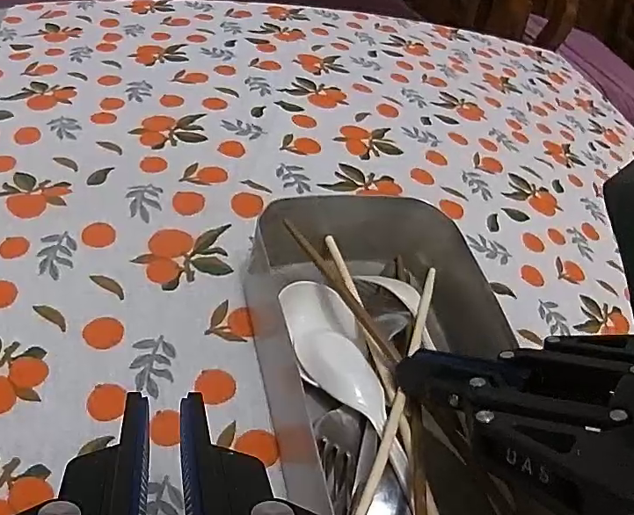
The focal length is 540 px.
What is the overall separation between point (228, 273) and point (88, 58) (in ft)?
0.996

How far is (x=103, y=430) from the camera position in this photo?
0.232 meters

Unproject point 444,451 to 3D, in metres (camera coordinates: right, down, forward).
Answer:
(0.068, 0.093, 0.254)

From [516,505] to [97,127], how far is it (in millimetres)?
389

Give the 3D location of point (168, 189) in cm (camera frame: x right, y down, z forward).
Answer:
(-10.1, -4.7, 35.8)

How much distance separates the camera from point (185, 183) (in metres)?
0.367

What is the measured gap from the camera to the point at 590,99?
0.712 m

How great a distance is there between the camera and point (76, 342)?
0.260 m

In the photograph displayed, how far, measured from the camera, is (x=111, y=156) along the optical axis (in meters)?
0.370

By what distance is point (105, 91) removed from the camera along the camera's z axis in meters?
0.432

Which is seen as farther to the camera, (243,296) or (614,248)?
(614,248)

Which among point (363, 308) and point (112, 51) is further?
point (112, 51)

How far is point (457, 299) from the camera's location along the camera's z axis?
0.313 meters

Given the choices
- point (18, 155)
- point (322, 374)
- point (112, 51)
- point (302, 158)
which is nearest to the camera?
point (322, 374)

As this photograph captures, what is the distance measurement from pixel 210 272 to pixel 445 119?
1.055 ft

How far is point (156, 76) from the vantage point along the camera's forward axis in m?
0.465

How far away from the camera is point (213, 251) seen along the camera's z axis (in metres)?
0.329

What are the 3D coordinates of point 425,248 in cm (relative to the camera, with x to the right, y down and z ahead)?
(6.9, -0.6, 33.6)

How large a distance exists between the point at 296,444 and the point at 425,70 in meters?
0.498

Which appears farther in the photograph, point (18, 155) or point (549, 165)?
point (549, 165)

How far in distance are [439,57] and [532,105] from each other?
5.16 inches

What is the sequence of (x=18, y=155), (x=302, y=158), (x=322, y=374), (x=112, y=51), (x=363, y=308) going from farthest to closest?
(x=112, y=51) > (x=302, y=158) > (x=18, y=155) > (x=363, y=308) > (x=322, y=374)

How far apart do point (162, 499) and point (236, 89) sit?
0.366 metres
